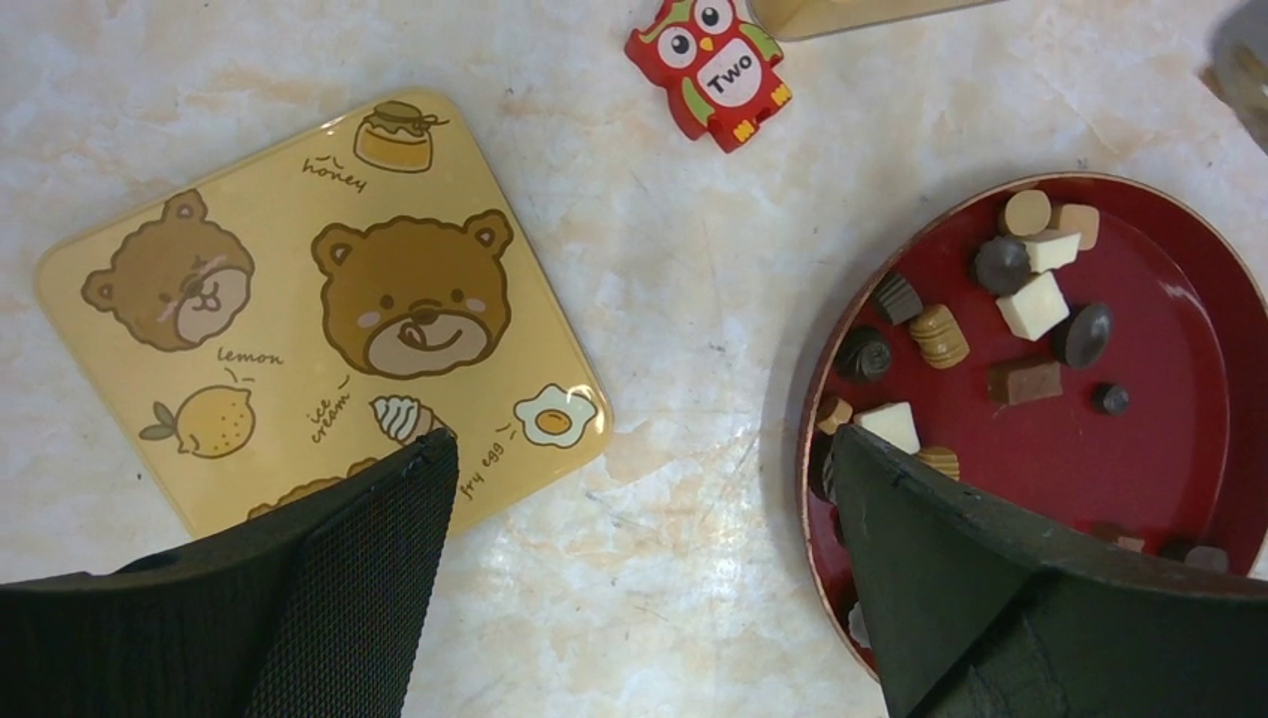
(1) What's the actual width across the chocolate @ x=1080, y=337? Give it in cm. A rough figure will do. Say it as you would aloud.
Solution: four centimetres
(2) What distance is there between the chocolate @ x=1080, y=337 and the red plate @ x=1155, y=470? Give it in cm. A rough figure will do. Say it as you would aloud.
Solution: twelve centimetres
